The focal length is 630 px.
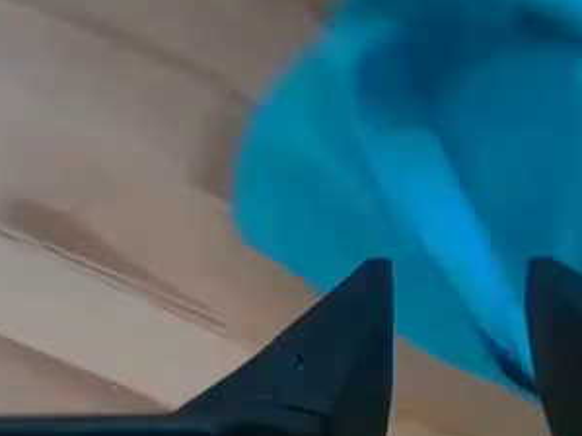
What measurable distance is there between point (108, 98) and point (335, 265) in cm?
11.0

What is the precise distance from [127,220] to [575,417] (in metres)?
0.21

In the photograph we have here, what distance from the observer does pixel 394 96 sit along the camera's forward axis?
19.8cm

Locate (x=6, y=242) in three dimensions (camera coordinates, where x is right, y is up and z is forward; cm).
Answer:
(-11.2, -0.9, 27.8)

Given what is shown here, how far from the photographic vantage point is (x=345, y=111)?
0.657 feet

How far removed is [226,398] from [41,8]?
0.23 metres

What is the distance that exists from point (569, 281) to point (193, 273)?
192mm

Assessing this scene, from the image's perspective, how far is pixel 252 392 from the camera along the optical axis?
0.06 m

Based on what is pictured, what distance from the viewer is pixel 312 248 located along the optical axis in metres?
0.22

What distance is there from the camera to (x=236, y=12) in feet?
0.77

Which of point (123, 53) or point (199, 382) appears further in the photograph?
point (199, 382)

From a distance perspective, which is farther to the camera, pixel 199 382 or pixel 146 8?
pixel 199 382

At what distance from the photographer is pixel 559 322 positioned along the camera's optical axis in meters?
0.08

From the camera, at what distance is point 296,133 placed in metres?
0.21

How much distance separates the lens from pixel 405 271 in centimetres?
20.6

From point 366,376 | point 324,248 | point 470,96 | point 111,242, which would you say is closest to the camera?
point 366,376

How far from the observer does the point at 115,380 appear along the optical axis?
11.17 inches

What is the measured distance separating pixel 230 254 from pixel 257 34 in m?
0.09

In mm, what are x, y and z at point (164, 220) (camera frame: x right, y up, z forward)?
(-48, -1, 261)

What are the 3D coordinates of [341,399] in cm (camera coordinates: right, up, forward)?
(0.5, -1.8, 6.3)

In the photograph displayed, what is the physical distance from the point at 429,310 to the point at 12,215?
172 millimetres

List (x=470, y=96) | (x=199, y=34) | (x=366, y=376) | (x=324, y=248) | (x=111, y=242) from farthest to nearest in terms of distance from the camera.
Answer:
1. (x=111, y=242)
2. (x=199, y=34)
3. (x=324, y=248)
4. (x=470, y=96)
5. (x=366, y=376)

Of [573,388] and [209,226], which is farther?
[209,226]
